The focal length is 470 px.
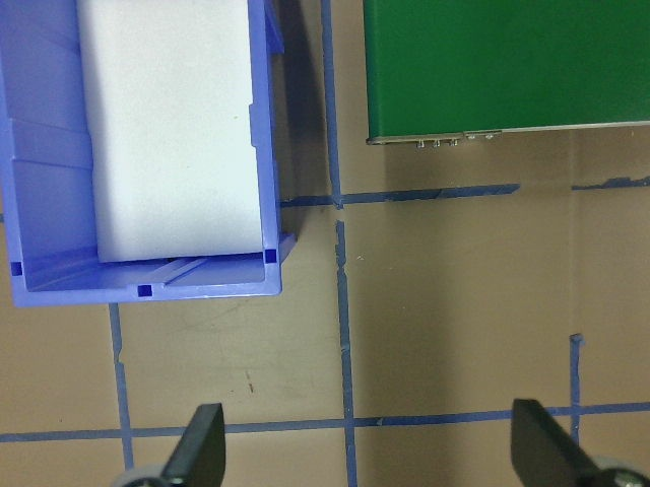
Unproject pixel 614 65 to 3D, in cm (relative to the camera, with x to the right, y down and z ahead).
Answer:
(23.6, -14.8, 38.7)

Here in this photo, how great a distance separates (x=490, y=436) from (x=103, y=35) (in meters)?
0.550

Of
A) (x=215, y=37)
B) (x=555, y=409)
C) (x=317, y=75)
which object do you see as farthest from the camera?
(x=555, y=409)

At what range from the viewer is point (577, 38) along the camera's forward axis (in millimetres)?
386

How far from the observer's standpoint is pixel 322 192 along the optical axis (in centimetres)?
47.3

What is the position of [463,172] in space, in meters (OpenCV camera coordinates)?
(0.134, -0.071, 0.468)

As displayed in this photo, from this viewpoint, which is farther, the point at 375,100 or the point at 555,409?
the point at 555,409

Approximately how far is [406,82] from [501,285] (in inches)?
8.93

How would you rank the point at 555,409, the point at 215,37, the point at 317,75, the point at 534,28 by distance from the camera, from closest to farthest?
the point at 534,28 → the point at 215,37 → the point at 317,75 → the point at 555,409

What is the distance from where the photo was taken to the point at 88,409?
50.4 centimetres

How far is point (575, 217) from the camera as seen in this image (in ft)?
1.543

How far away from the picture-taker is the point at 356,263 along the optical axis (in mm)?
480

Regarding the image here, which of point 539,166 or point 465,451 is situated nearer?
point 539,166

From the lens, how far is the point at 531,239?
0.474m

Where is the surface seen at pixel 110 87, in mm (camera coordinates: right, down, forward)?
(-200, -144, 431)

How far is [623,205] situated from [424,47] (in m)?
0.261

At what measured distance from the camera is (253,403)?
1.638 feet

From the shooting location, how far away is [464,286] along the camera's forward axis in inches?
18.92

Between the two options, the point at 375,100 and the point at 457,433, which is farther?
the point at 457,433

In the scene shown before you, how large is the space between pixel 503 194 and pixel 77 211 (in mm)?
400

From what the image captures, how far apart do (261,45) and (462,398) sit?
391 mm

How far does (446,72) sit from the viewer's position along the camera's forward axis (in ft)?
1.280

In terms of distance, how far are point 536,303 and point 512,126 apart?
0.192 m
